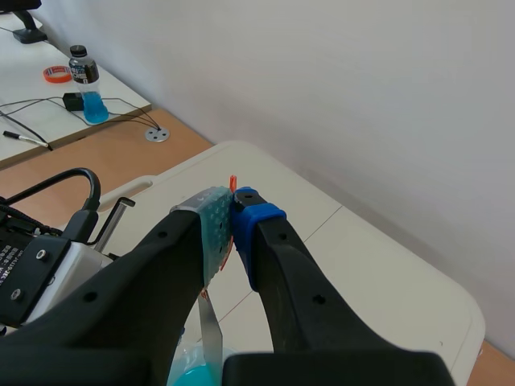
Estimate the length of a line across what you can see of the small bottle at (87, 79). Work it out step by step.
Real size ≈ 22.5 cm
Edges: (77, 45), (100, 122)
Size in pixels = √((100 - 77)² + (122 - 45)²) = 80 px
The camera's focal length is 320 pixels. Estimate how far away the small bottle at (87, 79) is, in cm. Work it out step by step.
Depth = focal length · real size / size in pixels = 320 · 22.5 / 80 = 90.0 cm
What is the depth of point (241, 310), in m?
0.419
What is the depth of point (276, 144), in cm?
80.4
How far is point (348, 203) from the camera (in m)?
0.741
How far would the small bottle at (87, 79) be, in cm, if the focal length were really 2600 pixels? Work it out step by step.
Depth = focal length · real size / size in pixels = 2600 · 22.5 / 80 = 731.2 cm
